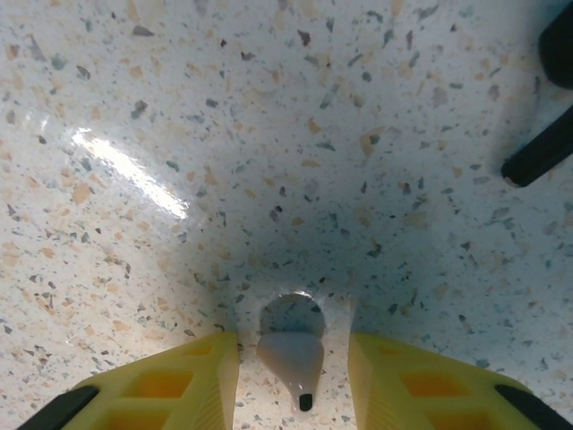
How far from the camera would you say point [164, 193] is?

77 millimeters

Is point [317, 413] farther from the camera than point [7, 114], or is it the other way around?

point [317, 413]

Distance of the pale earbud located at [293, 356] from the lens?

84 millimeters

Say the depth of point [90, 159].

75 millimeters

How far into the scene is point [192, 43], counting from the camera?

65 millimeters

